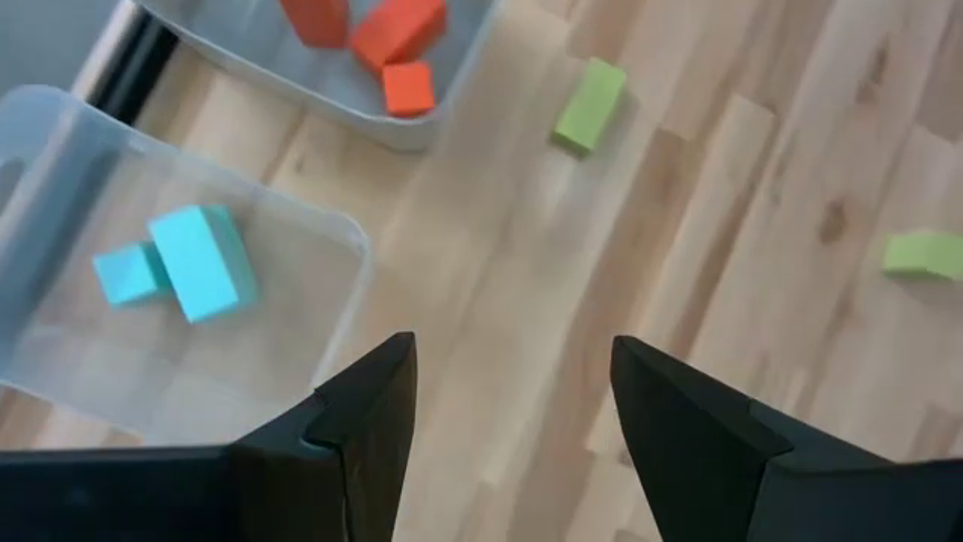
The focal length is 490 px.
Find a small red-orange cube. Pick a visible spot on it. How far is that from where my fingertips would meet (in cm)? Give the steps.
Where the fingertips would meet: pixel (530, 360), depth ≈ 11.0 cm
Small red-orange cube: pixel (407, 77), depth ≈ 30.0 cm
Forward = object depth − fingertip depth = 30.0 − 11.0 = 19.0 cm
Right of the fingertips ≈ -5.8 cm
Down from the fingertips ≈ -14.1 cm
Total distance = √(forward² + right² + down²) = √(19.0² + (-5.8)² + (-14.1)²) = 24.4 cm
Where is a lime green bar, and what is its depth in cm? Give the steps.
Position in the image: (587, 115)
Edges: (571, 145), (612, 66)
Apparent span = √((612 − 571)² + (145 − 66)²) = 89 px
Actual span ≈ 6.1 cm
Depth = focal length × actual span ÷ apparent span = 490 × 6.1 ÷ 89 = 33.6 cm
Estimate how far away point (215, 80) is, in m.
0.321
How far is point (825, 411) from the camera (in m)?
0.347
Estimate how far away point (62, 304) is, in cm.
30.3
